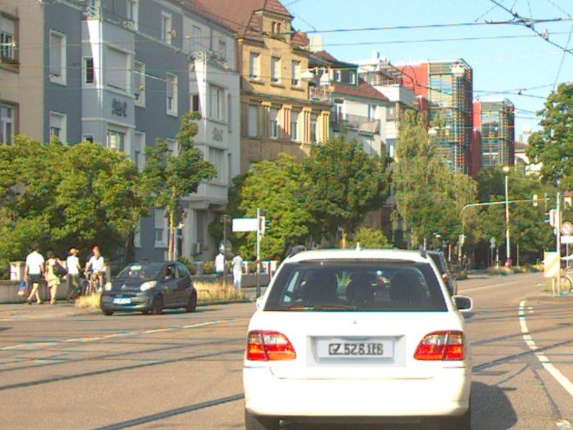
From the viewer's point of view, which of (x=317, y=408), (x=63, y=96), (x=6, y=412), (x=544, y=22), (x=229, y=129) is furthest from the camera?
(x=229, y=129)

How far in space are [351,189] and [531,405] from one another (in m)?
52.3

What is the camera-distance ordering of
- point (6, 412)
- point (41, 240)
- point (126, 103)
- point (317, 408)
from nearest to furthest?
point (317, 408)
point (6, 412)
point (41, 240)
point (126, 103)

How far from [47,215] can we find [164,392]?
1324 inches

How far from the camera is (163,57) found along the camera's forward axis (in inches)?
2705

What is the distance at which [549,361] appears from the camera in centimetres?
1788

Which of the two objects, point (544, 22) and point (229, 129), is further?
point (229, 129)

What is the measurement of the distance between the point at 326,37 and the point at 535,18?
4688mm

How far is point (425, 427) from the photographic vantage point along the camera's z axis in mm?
9588

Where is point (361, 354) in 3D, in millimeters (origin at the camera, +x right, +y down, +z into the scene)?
(532, 940, 9270)

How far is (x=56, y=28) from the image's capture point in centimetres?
5754

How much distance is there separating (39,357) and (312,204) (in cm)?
4674

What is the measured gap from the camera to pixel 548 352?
19.5 m

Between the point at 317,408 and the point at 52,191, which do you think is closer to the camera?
the point at 317,408

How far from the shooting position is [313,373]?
9.12 metres

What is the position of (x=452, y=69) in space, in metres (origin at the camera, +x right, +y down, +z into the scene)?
(6.02, -5.00, 47.30)

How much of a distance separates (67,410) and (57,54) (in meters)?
46.6

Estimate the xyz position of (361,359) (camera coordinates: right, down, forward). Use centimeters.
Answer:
(53, 97, 926)

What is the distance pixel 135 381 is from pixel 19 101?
1578 inches

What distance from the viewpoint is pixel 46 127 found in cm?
5633

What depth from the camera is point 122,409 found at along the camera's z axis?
12886mm

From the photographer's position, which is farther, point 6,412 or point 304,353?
point 6,412

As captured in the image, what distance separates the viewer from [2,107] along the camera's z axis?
52922 mm
